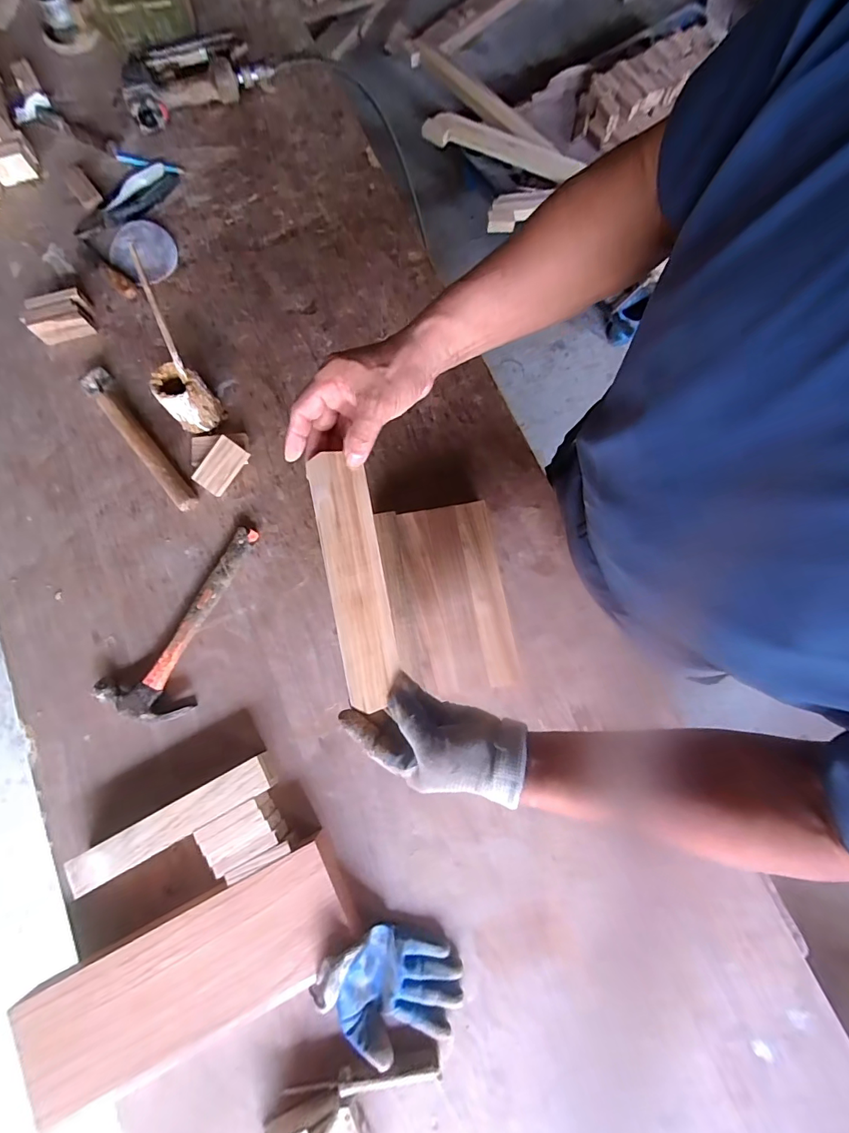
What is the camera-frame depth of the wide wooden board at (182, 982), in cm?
52.3
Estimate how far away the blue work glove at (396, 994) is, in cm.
52.5
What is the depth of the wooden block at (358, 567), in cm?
43.4
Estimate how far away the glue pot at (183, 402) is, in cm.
66.3
